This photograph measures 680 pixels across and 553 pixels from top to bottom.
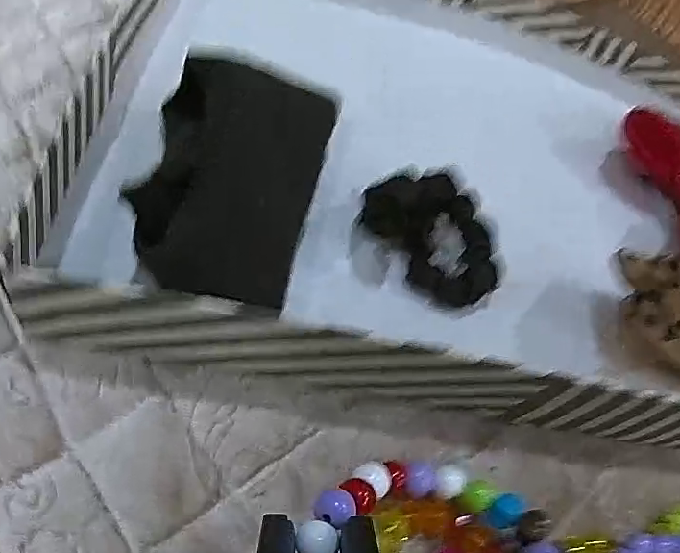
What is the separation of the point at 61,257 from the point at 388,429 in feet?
0.37

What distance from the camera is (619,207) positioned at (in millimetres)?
255

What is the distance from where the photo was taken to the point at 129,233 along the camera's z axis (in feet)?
0.60

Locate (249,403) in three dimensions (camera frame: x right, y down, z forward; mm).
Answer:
(-25, 35, 160)

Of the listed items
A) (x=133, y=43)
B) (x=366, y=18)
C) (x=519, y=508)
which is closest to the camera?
(x=519, y=508)

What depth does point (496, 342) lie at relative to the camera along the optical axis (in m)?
0.19

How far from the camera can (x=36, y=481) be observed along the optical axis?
0.13 meters

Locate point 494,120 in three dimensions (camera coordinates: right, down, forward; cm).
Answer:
(7.0, -7.4, 26.2)

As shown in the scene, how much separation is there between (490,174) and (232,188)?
0.418 feet

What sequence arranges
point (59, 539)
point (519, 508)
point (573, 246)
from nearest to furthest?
point (59, 539)
point (519, 508)
point (573, 246)

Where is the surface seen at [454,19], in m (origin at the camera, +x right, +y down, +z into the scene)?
(0.061, -0.140, 0.296)

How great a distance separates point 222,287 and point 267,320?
0.046 feet

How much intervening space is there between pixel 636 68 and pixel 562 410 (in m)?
0.24

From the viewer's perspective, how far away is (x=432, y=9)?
0.958 feet

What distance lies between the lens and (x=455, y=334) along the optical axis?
0.623ft

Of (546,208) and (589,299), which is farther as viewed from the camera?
(546,208)

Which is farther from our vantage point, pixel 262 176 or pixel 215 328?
pixel 262 176

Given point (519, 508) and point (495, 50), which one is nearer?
point (519, 508)

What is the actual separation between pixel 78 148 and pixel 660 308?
0.20 meters

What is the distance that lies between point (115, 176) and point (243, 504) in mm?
118

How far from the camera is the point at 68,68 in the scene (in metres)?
0.23

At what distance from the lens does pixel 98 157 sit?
0.617 ft

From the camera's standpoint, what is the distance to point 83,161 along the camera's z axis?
17.5 centimetres
